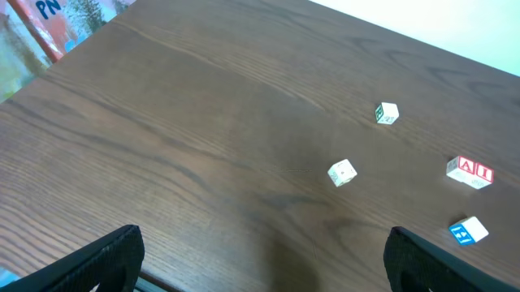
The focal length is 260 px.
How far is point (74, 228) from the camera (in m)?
0.362
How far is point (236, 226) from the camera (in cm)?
39.0
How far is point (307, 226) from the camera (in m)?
0.402
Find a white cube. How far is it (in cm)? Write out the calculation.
Position in the image: (342, 173)
Edges: (331, 179), (352, 166)
Size in pixels = sqrt((352 - 331)**2 + (179 - 166)**2) = 25 px
True size ~ 4.0 cm
Depth = focal length * true size / size in pixels = 260 * 4.0 / 25 = 41.6 cm
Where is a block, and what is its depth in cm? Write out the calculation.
Position in the image: (468, 230)
Edges: (456, 239), (480, 223)
Size in pixels = sqrt((480 - 456)**2 + (239 - 223)**2) = 29 px
True size ~ 4.2 cm
Depth = focal length * true size / size in pixels = 260 * 4.2 / 29 = 37.7 cm
